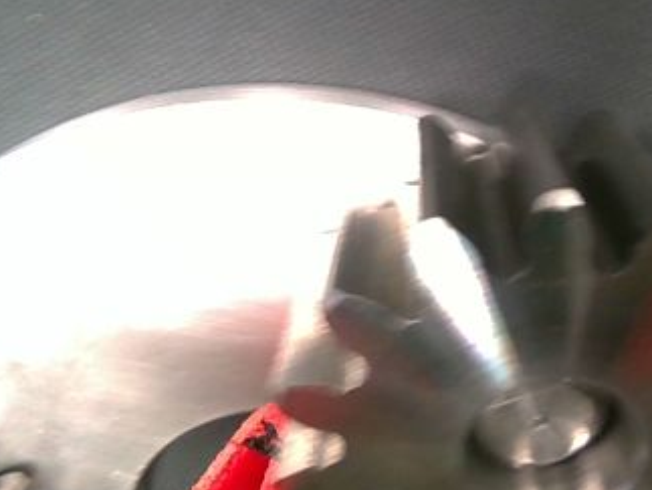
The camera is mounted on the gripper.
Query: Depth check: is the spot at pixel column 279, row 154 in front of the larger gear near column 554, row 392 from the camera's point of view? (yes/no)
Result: no
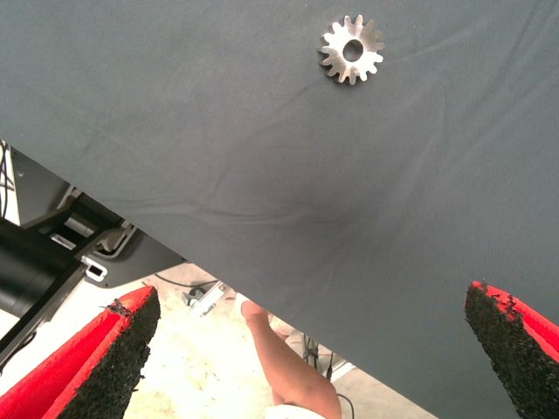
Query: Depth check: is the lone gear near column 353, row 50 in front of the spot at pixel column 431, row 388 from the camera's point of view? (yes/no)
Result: yes
